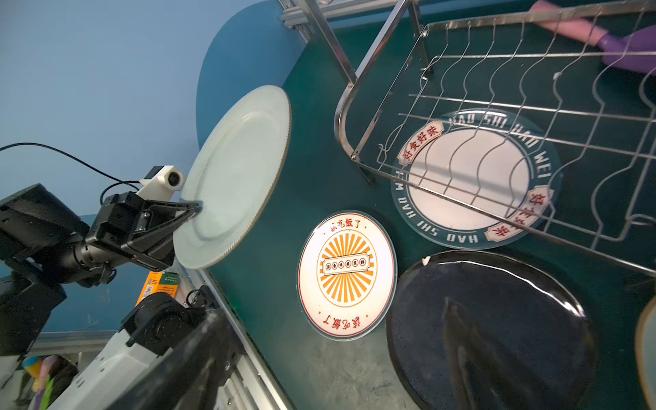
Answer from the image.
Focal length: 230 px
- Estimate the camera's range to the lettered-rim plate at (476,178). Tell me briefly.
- About 0.318 m.
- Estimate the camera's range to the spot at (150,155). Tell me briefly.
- About 0.578 m.
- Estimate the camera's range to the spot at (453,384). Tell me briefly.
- About 0.255 m.
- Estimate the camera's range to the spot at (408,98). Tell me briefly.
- About 0.442 m.
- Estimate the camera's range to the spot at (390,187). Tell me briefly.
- About 0.393 m.
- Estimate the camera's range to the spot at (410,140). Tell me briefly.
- About 0.384 m.
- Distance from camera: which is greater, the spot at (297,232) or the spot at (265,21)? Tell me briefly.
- The spot at (265,21), by depth.
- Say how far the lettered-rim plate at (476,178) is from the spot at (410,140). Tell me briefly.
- I get 0.113 m.
